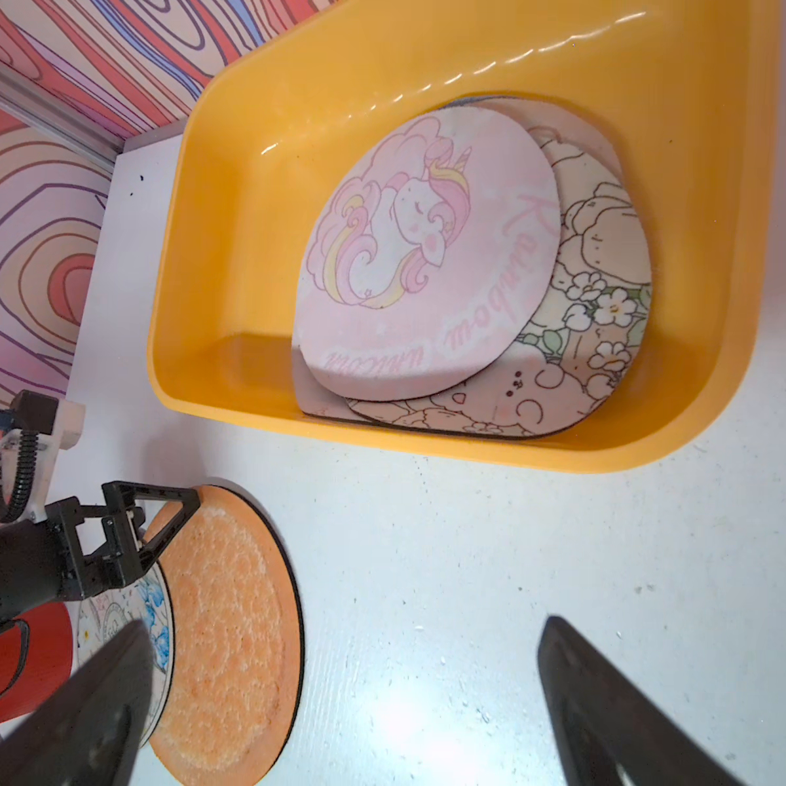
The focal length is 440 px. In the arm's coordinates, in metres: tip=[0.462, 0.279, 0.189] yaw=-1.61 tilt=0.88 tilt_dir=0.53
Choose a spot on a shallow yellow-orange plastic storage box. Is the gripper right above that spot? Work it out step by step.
Shallow yellow-orange plastic storage box: at (664, 69)
Spot straight below the gripper: (533, 567)
Gap right in the picture ≈ 0.088 m
Gap up in the picture ≈ 0.234 m
Picture right, in the arm's axes = (cos(yaw), sin(yaw)) = (cos(-1.61), sin(-1.61)) = (-0.039, -0.999)
Picture up, in the arm's axes = (-sin(yaw), cos(yaw)) = (0.999, -0.039)
Move = gap right · picture right + gap up · picture up = 0.088 · (-0.039, -0.999) + 0.234 · (0.999, -0.039) = (0.230, -0.097) m
Goal = tip + move = (0.462, 0.279) + (0.230, -0.097) = (0.692, 0.182) m
Length of the move = √(0.230² + (-0.097)²) = 0.250 m
Lined up (within 0.02 m)? 0.250 ≥ 0.02, so no
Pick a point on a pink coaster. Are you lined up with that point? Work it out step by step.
Pink coaster: at (432, 247)
Spot straight below the gripper: (533, 567)
Gap right in the picture ≈ -0.036 m
Gap up in the picture ≈ 0.169 m
Picture right, in the arm's axes = (cos(yaw), sin(yaw)) = (cos(-1.61), sin(-1.61)) = (-0.039, -0.999)
Picture up, in the arm's axes = (-sin(yaw), cos(yaw)) = (0.999, -0.039)
Move = gap right · picture right + gap up · picture up = -0.036 · (-0.039, -0.999) + 0.169 · (0.999, -0.039) = (0.170, 0.029) m
Goal = tip + move = (0.462, 0.279) + (0.170, 0.029) = (0.632, 0.308) m
Length of the move = √(0.170² + 0.029²) = 0.172 m
Lined up (within 0.02 m)? 0.172 ≥ 0.02, so no
